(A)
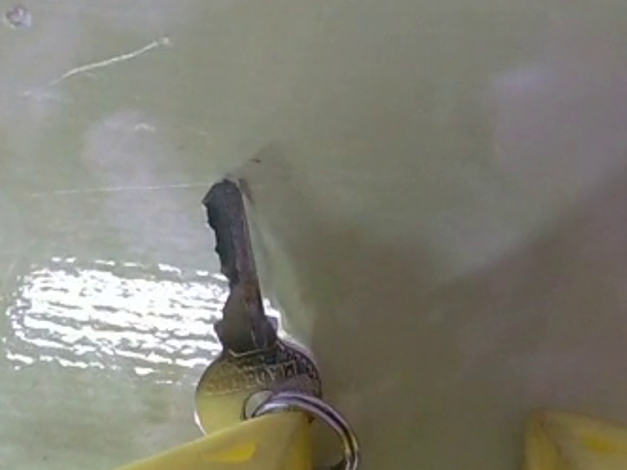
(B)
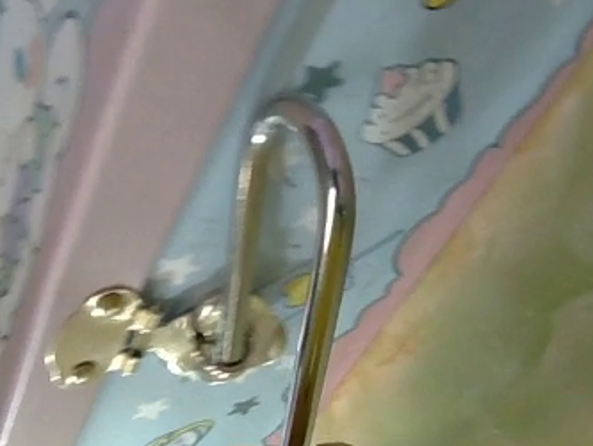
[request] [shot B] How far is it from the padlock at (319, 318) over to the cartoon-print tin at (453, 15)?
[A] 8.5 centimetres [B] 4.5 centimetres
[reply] B
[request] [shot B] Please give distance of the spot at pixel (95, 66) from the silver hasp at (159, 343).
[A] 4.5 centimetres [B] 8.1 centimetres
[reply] A
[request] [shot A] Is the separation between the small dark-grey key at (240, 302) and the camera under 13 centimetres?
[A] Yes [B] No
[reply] A
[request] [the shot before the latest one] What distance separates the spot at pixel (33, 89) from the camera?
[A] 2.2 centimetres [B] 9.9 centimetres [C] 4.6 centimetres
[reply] B
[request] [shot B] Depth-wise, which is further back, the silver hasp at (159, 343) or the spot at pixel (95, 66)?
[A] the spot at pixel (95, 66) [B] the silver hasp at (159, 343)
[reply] B
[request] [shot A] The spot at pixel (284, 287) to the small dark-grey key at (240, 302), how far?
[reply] 0.6 centimetres
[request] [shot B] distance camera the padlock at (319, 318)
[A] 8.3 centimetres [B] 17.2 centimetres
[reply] A
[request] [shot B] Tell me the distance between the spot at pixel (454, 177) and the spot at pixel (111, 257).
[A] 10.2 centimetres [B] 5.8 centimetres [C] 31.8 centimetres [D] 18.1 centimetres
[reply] B
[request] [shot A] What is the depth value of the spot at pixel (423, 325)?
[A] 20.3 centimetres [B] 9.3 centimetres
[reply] B
